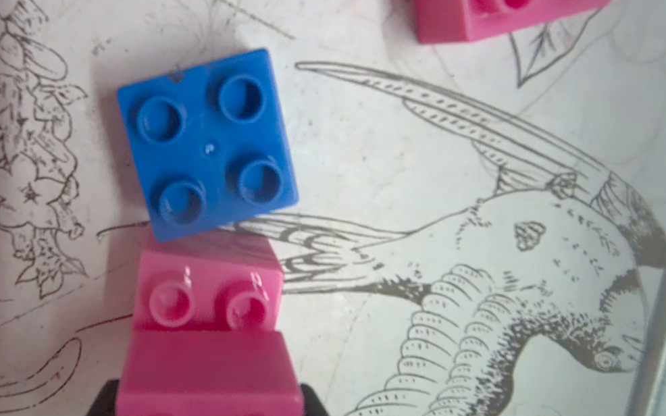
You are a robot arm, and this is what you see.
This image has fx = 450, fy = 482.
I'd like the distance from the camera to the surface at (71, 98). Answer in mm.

Close to 93 millimetres.

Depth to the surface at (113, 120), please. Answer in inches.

It's roughly 3.9 inches from the lens.

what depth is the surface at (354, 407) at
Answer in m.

Close to 0.140 metres.

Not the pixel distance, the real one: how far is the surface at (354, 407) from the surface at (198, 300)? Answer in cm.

~6.8 centimetres

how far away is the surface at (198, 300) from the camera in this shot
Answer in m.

About 0.090 metres from the camera.

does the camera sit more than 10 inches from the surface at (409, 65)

No.

